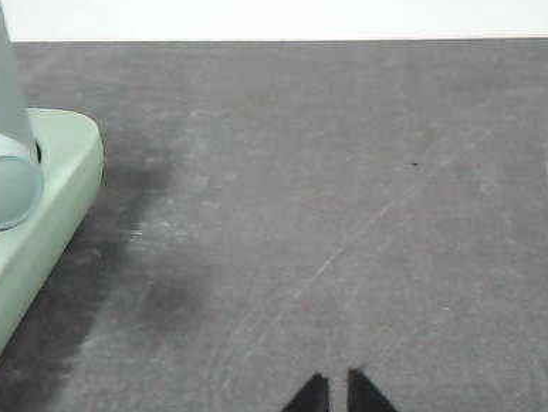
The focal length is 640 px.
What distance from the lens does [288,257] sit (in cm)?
36.1

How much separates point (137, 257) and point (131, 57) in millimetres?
359

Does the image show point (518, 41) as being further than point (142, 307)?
Yes

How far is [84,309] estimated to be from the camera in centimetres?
33.1

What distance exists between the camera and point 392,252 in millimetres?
361

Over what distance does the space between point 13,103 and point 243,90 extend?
0.941 ft

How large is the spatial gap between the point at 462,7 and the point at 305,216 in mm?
401

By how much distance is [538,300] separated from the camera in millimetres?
316

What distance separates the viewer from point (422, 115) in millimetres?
524

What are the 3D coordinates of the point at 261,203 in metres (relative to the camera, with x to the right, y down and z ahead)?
(-0.008, -0.001, 0.414)

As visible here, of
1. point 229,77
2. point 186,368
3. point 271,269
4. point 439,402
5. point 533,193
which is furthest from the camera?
point 229,77

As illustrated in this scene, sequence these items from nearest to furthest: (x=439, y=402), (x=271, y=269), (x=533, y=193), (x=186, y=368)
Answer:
1. (x=439, y=402)
2. (x=186, y=368)
3. (x=271, y=269)
4. (x=533, y=193)

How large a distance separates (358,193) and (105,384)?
205 millimetres

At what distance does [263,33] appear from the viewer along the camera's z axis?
711 millimetres

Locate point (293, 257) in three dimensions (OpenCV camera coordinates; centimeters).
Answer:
(1.1, 2.9, 36.1)

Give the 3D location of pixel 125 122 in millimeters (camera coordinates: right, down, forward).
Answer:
(-118, -66, 533)

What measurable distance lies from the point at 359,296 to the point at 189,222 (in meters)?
0.125

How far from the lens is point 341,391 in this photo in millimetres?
273

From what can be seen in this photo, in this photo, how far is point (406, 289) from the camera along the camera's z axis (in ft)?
1.085

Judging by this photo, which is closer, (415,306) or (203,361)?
(203,361)

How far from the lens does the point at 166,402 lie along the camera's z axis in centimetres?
27.5

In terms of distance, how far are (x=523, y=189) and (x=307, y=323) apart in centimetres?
19.2

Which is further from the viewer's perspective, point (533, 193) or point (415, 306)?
point (533, 193)
